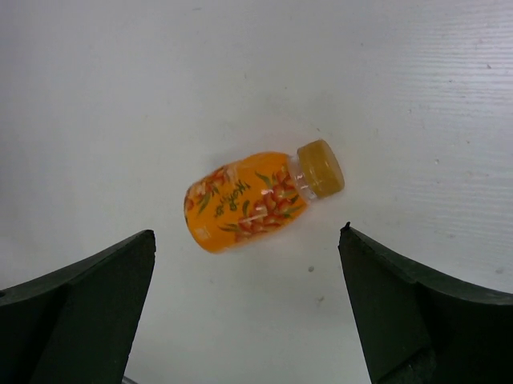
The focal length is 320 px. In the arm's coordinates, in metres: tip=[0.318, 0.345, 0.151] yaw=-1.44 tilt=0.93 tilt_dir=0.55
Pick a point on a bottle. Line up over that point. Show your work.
Bottle: pixel (255, 195)
Going straight down, the gripper lands at: (322, 210)
Error right in the image ≈ -0.029 m
Error up in the image ≈ 0.015 m
Image right, in the arm's axes = (cos(yaw), sin(yaw)) = (cos(-1.44), sin(-1.44)) = (0.130, -0.991)
Image up, in the arm's axes = (-sin(yaw), cos(yaw)) = (0.991, 0.130)
Move = error right * image right + error up * image up = -0.029 * (0.130, -0.991) + 0.015 * (0.991, 0.130) = (0.011, 0.031) m
Target = tip + move = (0.318, 0.345) + (0.011, 0.031) = (0.329, 0.376) m
Length of the move = sqrt(0.011^2 + 0.031^2) = 0.033 m
Lined up before moving (within 0.02 m)? 0.033 >= 0.02, so no
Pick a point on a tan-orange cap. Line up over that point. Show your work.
Tan-orange cap: pixel (317, 160)
Going straight down, the gripper lands at: (322, 210)
Error right in the image ≈ 0.010 m
Error up in the image ≈ 0.038 m
Image right, in the arm's axes = (cos(yaw), sin(yaw)) = (cos(-1.44), sin(-1.44)) = (0.130, -0.991)
Image up, in the arm's axes = (-sin(yaw), cos(yaw)) = (0.991, 0.130)
Move = error right * image right + error up * image up = 0.010 * (0.130, -0.991) + 0.038 * (0.991, 0.130) = (0.039, -0.005) m
Target = tip + move = (0.318, 0.345) + (0.039, -0.005) = (0.357, 0.340) m
Length of the move = sqrt(0.039^2 + (-0.005)^2) = 0.039 m
Lined up before moving (within 0.02 m)? 0.039 >= 0.02, so no
